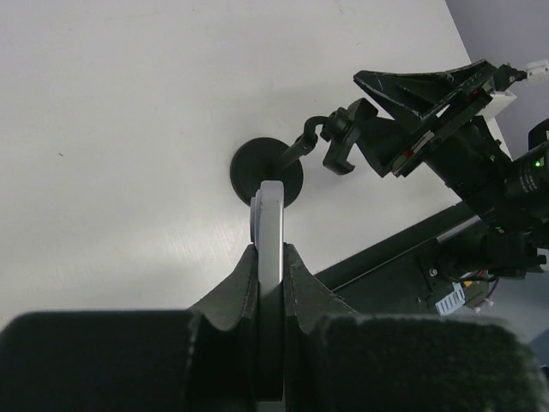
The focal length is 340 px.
1. Could you estimate how far point (x=214, y=154) is from the camera? Roughly is fine.
Approx. 48 cm
2. Please report the distance between the lens and the phone at (x=271, y=209). Roughly is fine.
Approx. 11 cm
3. Is it point (x=67, y=111) or point (x=335, y=75) that's farther from the camera?
Point (x=335, y=75)
4. From the camera, how far is point (x=313, y=273)? Roughly is fine.
Approx. 51 cm
5. Give me the range from the camera to point (x=228, y=33). Roughly is fine.
Approx. 52 cm
6. Using depth, how far is the phone at (x=271, y=209) from point (x=214, y=154)? Roughly is fine.
Approx. 39 cm
